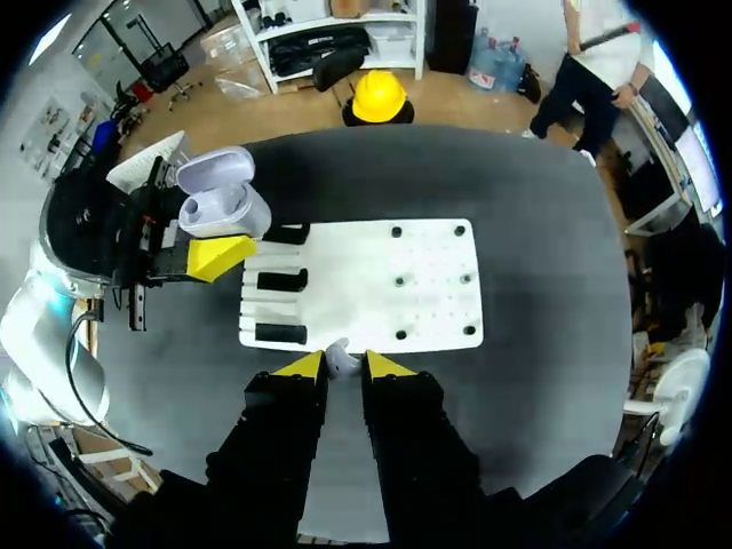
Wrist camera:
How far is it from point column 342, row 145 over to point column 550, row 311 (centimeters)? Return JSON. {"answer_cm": 39.5}
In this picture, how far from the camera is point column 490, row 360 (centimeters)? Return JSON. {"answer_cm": 24.3}
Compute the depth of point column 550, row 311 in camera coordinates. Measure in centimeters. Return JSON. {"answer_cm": 24.5}
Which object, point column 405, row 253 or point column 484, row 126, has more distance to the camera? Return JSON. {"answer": "point column 484, row 126"}
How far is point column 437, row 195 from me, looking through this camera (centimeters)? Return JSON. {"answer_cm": 30.7}
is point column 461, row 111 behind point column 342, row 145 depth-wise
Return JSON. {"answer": true}
